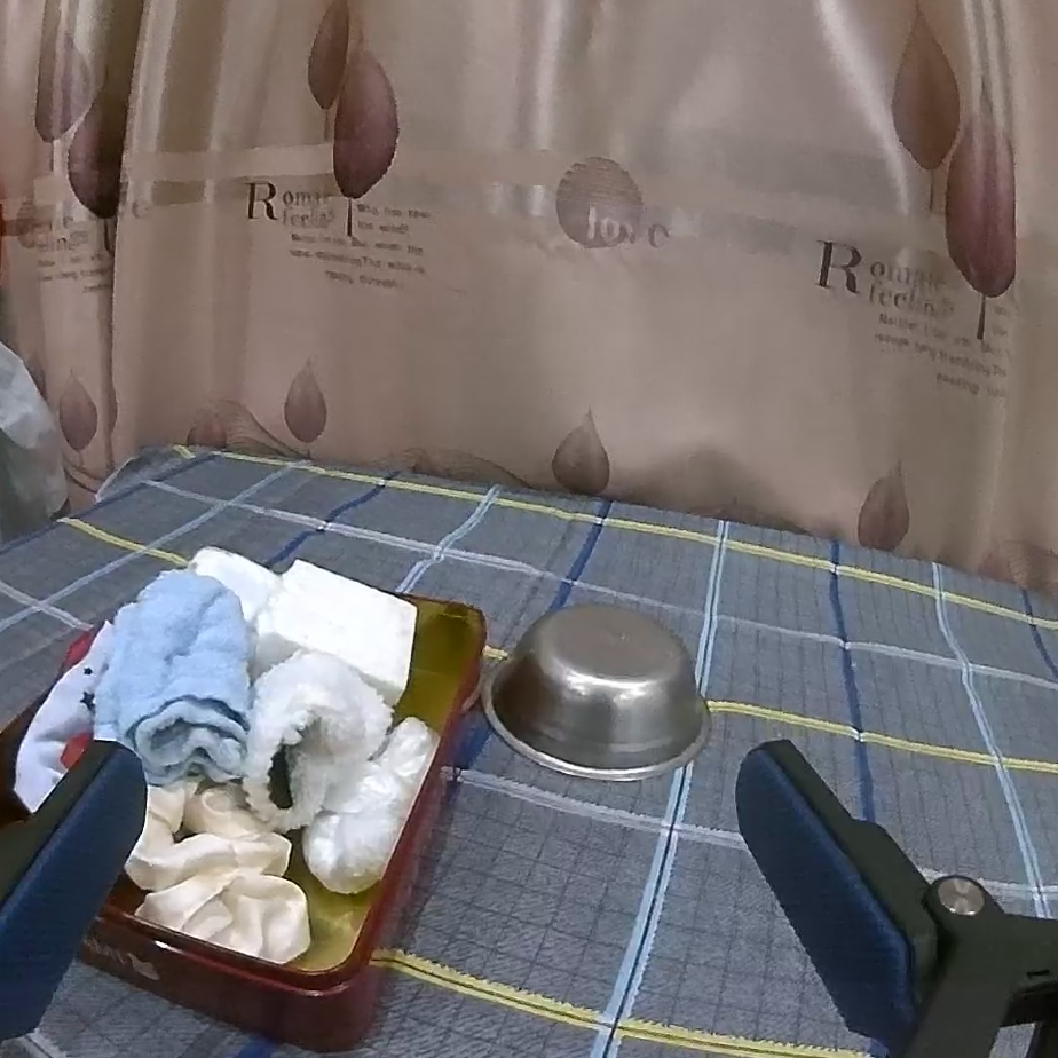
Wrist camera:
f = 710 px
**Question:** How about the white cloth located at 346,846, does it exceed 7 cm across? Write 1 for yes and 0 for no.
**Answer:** 0

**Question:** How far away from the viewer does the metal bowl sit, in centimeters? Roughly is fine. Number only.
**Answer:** 33

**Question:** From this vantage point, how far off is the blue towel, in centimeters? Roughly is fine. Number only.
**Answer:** 25

